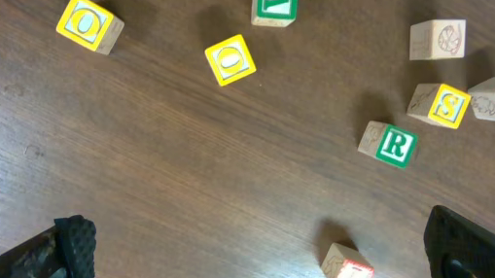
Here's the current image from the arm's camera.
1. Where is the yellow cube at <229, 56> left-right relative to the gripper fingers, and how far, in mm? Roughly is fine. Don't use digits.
sixteen millimetres to the left
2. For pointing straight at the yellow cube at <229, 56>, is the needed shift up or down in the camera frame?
up
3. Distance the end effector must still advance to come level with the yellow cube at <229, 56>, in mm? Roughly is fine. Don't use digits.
one hundred sixty-four millimetres
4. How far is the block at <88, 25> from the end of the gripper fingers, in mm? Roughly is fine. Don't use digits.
one hundred ninety-nine millimetres
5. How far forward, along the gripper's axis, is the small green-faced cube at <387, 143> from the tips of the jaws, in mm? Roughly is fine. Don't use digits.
one hundred fifty-five millimetres
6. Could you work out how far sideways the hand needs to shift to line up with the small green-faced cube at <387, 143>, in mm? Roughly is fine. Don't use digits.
one hundred thirteen millimetres to the right
